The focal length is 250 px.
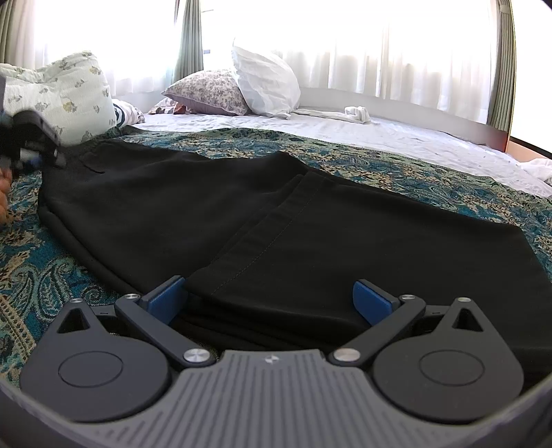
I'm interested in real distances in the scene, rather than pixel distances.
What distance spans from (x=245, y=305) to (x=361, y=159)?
16.46 inches

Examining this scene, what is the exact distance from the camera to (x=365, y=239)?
0.202 meters

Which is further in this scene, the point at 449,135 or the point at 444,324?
the point at 449,135

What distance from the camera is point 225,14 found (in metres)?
1.397

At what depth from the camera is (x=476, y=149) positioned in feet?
3.018

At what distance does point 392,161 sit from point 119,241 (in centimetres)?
49.0

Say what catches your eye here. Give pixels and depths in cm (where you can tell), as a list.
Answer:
- teal-and-gold paisley bedspread (41, 262)
- white pillow (266, 83): 98.8 cm
- knotted white cloth (357, 114): 111.7 cm

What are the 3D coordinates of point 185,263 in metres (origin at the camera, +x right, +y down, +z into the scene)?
(-0.060, 0.030, 0.164)

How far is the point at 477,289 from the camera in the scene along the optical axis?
0.146 m

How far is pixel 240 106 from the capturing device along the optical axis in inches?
41.00

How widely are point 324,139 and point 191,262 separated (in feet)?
1.808

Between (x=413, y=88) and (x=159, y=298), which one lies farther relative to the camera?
(x=413, y=88)

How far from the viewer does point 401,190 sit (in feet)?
1.077

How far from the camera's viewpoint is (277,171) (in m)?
0.296

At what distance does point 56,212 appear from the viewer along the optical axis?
194 mm

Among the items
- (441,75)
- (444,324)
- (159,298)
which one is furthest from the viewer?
(441,75)

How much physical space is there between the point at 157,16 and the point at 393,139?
180.7cm

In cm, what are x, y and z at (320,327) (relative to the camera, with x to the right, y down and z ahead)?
(2.2, 5.1, 11.1)
